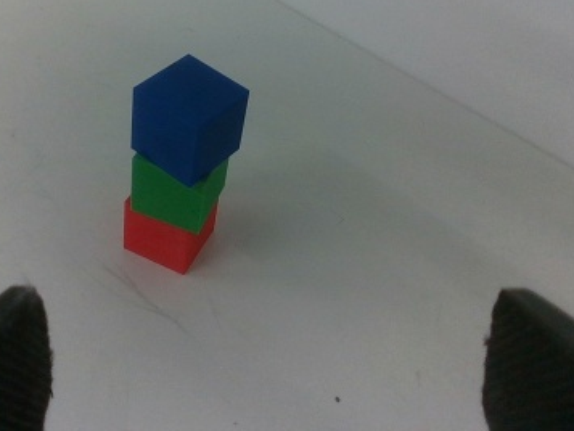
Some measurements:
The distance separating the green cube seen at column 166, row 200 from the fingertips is 0.361m.
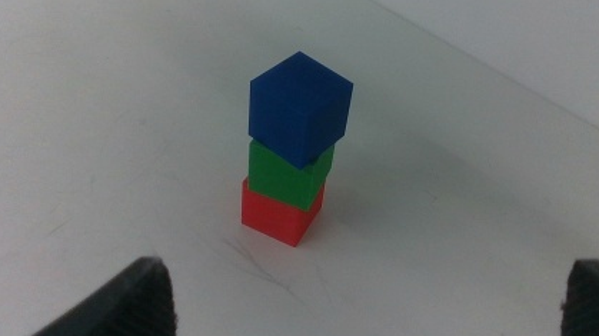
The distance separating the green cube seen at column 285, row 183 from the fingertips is 0.359m.
